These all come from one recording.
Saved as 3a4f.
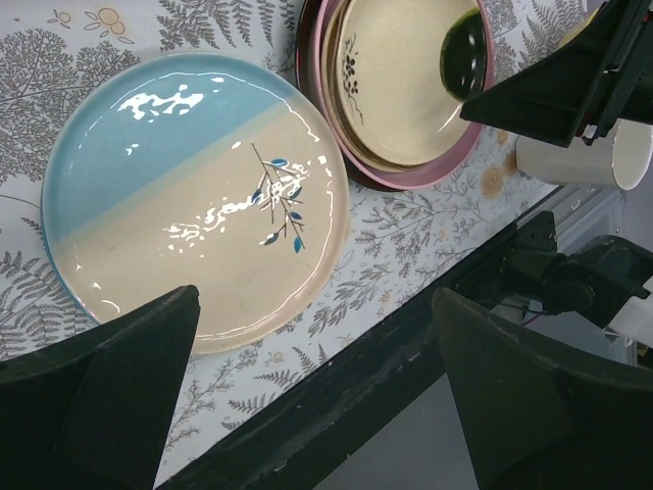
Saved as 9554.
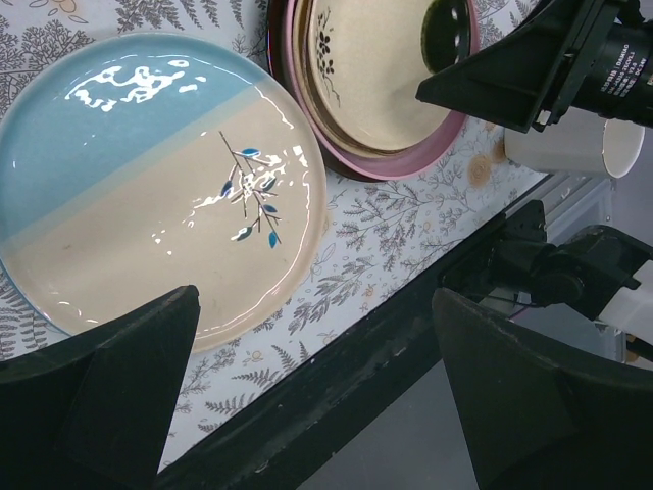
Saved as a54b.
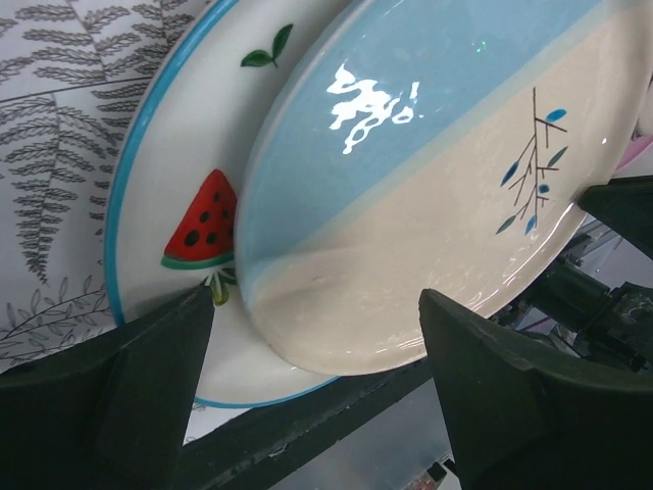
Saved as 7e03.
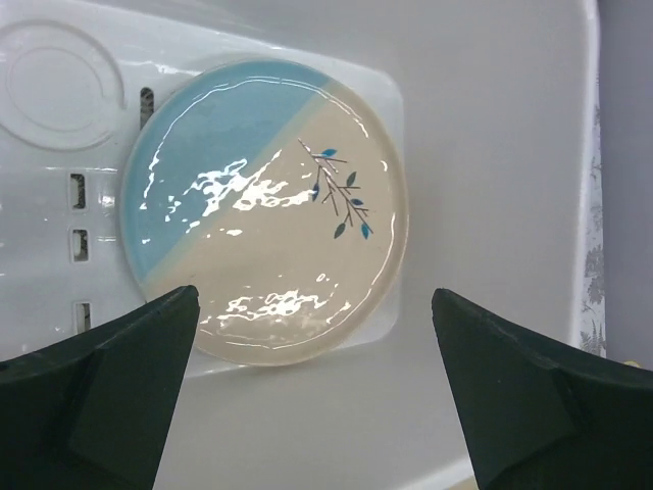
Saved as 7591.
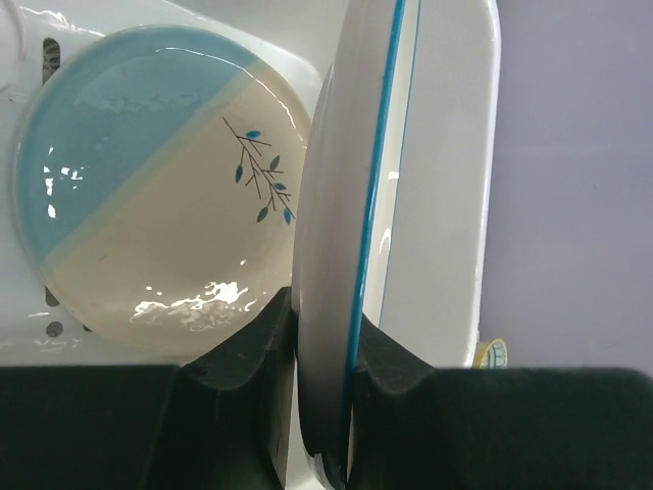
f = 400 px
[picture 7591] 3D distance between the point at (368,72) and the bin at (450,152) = 21.1 cm.
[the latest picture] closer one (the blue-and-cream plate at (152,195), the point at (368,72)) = The point at (368,72).
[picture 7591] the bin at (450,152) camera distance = 28.0 cm.
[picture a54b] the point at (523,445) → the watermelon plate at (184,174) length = 10.9 cm.
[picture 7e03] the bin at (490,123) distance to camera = 28.2 cm.
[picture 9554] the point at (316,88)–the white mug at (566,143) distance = 27.7 cm.
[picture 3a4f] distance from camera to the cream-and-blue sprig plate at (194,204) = 27.4 cm.
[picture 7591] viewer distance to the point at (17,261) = 20.9 cm.
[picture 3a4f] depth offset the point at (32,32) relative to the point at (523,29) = -21.6 cm.
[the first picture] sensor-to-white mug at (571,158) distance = 41.5 cm.
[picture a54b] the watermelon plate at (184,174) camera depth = 11.9 cm.
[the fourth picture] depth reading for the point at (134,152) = 24.1 cm.
